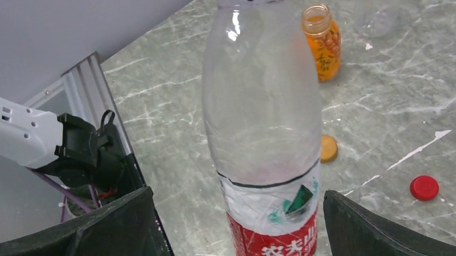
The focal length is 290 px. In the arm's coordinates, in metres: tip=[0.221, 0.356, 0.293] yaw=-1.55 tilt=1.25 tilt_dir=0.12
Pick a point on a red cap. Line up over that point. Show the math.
Red cap: at (425, 187)
Going straight down, the gripper lands at: (241, 199)
Gap right in the picture ≈ 0.163 m
Gap up in the picture ≈ 0.065 m
Picture right, in the arm's axes = (cos(yaw), sin(yaw)) = (cos(-1.55), sin(-1.55)) = (0.021, -1.000)
Picture up, in the arm's axes = (-sin(yaw), cos(yaw)) = (1.000, 0.021)
Move = gap right × picture right + gap up × picture up = 0.163 × (0.021, -1.000) + 0.065 × (1.000, 0.021) = (0.068, -0.162) m
Goal = tip + move = (0.221, 0.356) + (0.068, -0.162) = (0.289, 0.194) m
Length of the move = √(0.068² + (-0.162)²) = 0.176 m
Lined up before the move (within 0.02 m)? 0.176 ≥ 0.02, so no
